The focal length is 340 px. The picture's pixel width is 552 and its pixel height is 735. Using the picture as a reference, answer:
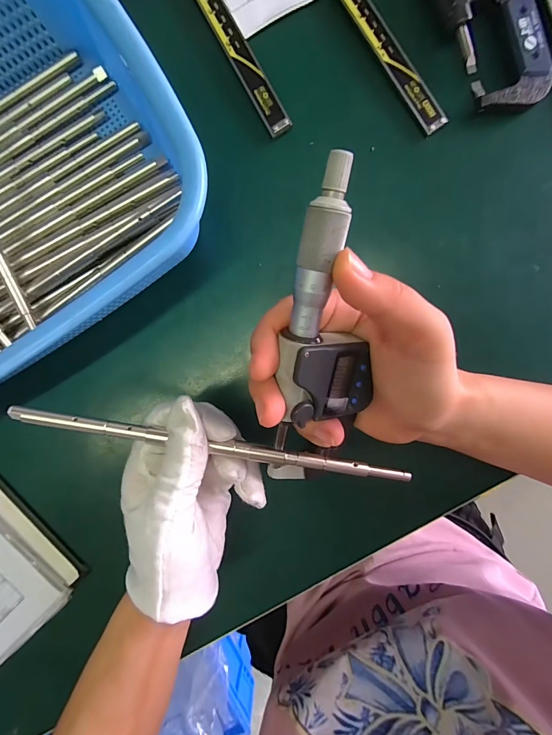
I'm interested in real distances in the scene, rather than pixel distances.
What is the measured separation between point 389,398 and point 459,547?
28.6cm

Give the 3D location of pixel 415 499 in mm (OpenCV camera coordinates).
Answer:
(107, 101, 265)

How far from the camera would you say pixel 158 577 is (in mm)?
171

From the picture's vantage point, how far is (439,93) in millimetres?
234

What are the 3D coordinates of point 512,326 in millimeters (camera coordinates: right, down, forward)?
(170, -30, 248)

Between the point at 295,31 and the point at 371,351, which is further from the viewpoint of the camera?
the point at 295,31

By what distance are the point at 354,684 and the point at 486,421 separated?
7.48 inches

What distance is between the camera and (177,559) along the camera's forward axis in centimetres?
17.2

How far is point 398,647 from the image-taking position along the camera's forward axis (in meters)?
0.225

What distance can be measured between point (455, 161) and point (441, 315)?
0.160m

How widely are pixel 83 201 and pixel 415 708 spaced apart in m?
0.377

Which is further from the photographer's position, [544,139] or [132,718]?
[544,139]

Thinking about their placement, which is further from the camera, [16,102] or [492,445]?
[16,102]

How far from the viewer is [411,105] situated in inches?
9.25

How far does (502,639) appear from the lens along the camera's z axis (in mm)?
210

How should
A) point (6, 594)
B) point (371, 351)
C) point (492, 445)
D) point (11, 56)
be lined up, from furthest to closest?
point (6, 594) > point (11, 56) > point (492, 445) > point (371, 351)

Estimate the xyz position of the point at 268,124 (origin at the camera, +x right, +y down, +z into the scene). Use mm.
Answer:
(-5, -170, 236)

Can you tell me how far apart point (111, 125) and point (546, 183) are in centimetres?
30.8

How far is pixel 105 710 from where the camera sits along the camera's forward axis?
0.198 m

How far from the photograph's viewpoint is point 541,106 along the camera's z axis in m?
0.228

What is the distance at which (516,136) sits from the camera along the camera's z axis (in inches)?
9.14

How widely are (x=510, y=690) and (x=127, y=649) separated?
0.206m

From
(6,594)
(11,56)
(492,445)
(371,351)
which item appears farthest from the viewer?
(6,594)
